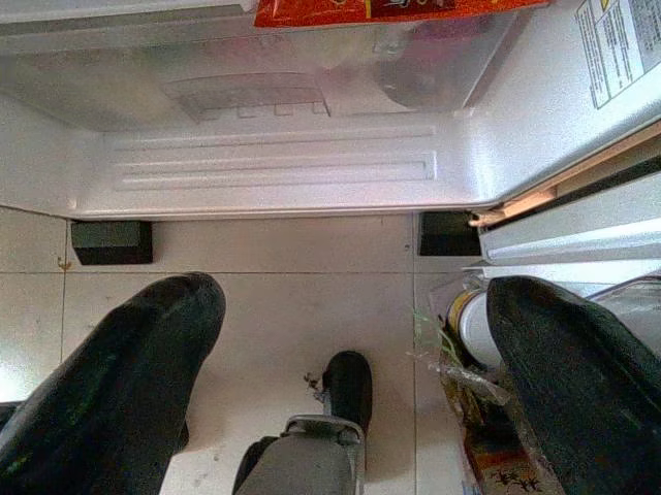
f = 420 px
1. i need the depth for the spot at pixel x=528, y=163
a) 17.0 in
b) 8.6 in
a
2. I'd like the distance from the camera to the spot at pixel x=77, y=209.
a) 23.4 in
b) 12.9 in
a
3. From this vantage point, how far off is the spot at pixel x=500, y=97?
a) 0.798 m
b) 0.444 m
b
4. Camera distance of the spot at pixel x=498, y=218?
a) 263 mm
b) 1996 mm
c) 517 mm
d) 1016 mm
c
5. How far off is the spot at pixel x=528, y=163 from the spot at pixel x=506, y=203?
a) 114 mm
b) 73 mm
b
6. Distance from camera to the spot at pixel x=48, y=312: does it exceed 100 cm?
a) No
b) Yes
a
